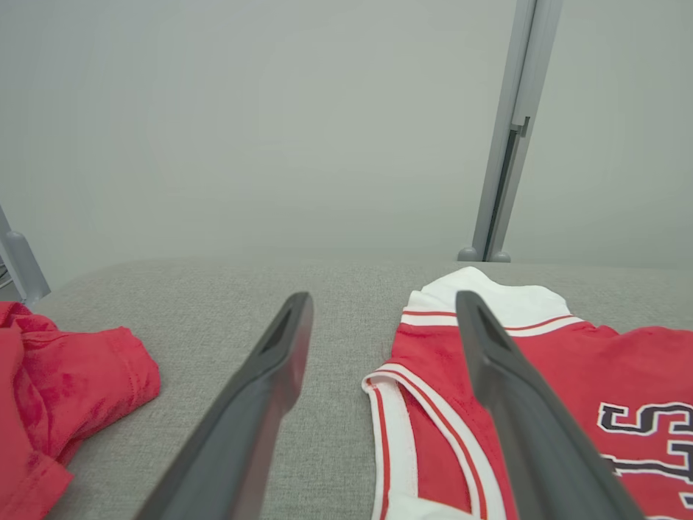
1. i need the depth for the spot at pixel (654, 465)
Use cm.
Roughly 18 centimetres
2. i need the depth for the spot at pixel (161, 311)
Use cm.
Roughly 35 centimetres
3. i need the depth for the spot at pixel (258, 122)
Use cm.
Roughly 68 centimetres
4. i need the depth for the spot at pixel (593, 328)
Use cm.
Roughly 28 centimetres
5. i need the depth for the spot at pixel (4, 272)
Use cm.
Roughly 112 centimetres
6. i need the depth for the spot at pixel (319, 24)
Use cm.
Roughly 60 centimetres
